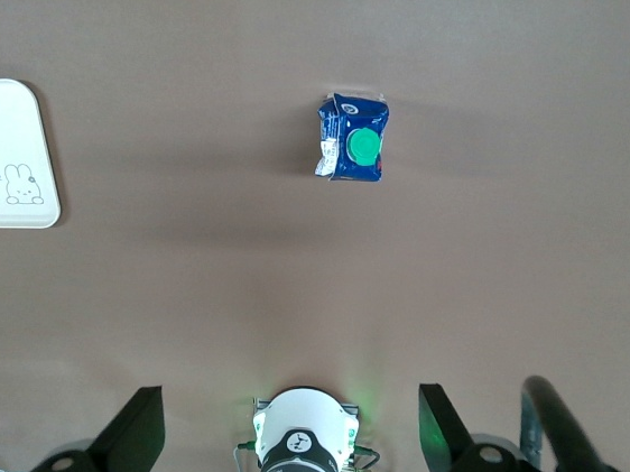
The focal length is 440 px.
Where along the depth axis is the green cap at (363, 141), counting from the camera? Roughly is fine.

41 cm or so.

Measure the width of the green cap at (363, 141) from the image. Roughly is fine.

Best guess: 3 cm.

